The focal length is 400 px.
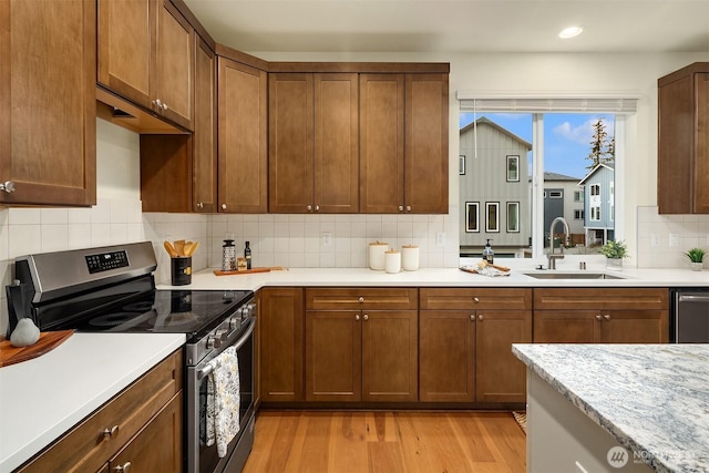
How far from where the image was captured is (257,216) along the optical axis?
129 inches

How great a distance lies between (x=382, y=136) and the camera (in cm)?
292

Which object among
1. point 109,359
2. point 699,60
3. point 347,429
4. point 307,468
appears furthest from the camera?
point 699,60

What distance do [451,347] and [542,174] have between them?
1751 mm

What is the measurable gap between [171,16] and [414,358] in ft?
8.07

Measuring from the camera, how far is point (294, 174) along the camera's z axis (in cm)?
293

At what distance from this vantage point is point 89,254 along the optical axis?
1791mm

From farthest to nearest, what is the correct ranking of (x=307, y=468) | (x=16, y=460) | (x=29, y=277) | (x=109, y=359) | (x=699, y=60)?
(x=699, y=60) → (x=307, y=468) → (x=29, y=277) → (x=109, y=359) → (x=16, y=460)

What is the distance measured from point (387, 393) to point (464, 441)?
1.82 feet

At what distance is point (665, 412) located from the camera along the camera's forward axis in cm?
78

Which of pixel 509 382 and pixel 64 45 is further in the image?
pixel 509 382

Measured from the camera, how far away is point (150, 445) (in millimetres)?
1239

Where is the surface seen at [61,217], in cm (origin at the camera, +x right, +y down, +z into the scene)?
(-127, -8, 172)

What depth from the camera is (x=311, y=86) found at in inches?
115

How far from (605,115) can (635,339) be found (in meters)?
1.91

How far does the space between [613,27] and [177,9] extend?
288cm

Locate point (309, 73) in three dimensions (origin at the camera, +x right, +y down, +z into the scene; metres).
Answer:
(-0.33, -1.20, 2.91)

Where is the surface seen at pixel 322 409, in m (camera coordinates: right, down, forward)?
(-0.22, 1.19, 2.73)

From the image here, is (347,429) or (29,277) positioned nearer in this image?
(29,277)

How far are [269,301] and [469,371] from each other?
1.42 meters

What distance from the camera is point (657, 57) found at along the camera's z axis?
3.22 metres

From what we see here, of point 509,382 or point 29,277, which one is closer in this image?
point 29,277

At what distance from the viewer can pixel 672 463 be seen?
62 cm
